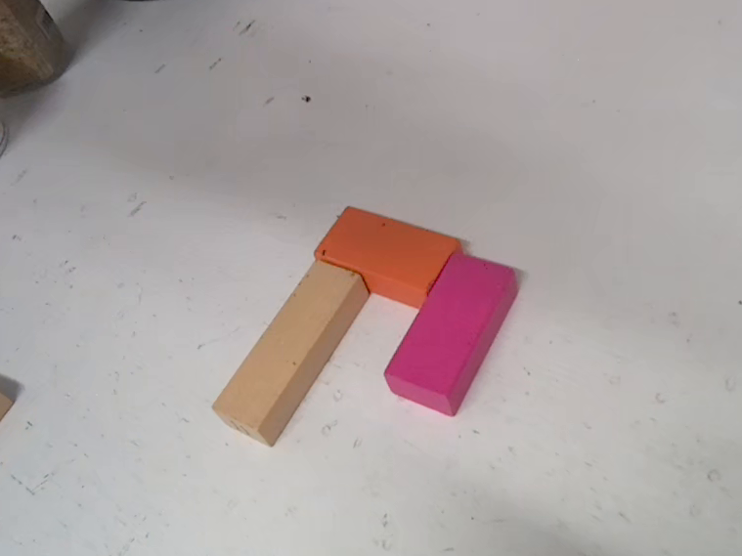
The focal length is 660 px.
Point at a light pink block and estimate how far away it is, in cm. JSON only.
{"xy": [465, 309], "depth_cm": 25.8}
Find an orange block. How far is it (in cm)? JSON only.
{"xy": [400, 256], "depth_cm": 28.0}
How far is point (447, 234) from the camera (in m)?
0.302
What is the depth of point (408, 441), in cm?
25.0
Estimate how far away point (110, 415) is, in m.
0.283
